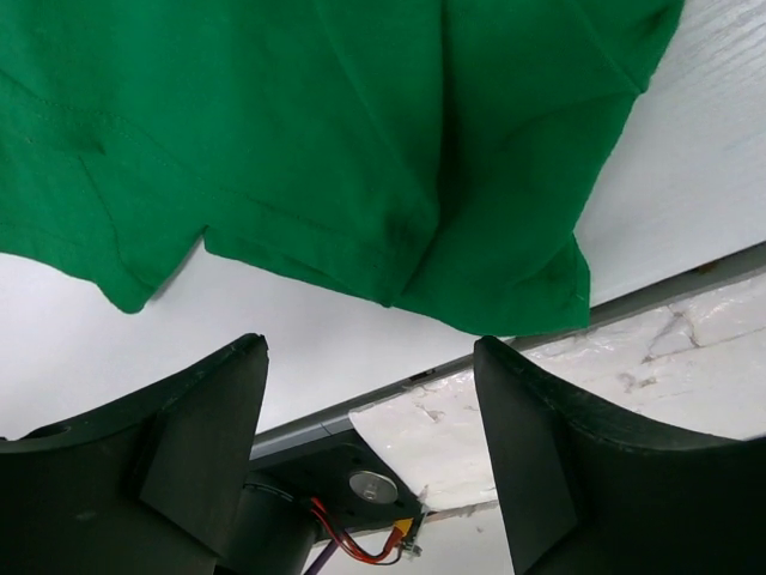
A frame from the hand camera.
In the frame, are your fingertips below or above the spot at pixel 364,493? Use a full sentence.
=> The fingertips appear above the spot at pixel 364,493 in the frame.
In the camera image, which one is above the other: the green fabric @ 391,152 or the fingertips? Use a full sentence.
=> In the camera image, the green fabric @ 391,152 is above the fingertips.
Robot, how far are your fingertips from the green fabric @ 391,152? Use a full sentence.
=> Right now, the green fabric @ 391,152 is 59 mm from the gripper tips.
